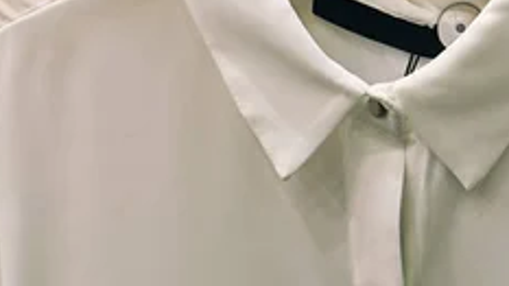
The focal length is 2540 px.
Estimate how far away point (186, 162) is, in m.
1.11
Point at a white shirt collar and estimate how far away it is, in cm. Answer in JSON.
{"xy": [422, 99], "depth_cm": 107.4}
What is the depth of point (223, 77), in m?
1.09
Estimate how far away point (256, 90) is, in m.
1.09
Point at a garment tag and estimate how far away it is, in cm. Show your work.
Location: (394, 25)
Opposite edges: (313, 7), (459, 36)
Size in pixels = √((459 - 313)² + (36 - 7)²) = 149 px
Real size ≈ 6.6 cm
Distance from the camera = focal length × real size / size in pixels = 2540 × 6.6 / 149 = 112.5 cm
